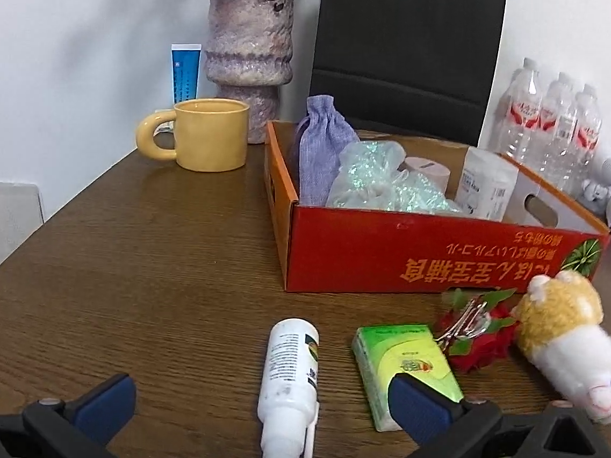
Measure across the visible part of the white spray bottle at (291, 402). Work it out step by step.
Actual size ≈ 2.9 cm
Edge pixels: (258, 402), (318, 403)
Size in pixels = √((318 - 258)² + (403 - 402)²) = 60 px
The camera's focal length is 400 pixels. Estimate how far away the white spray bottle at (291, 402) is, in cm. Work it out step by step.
Depth = focal length · actual size / size in pixels = 400 · 2.9 / 60 = 19.3 cm
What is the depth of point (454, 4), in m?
0.397
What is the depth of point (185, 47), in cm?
52.6
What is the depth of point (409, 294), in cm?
30.0
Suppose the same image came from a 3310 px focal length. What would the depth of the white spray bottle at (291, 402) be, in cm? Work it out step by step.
Depth = focal length · actual size / size in pixels = 3310 · 2.9 / 60 = 160.0 cm
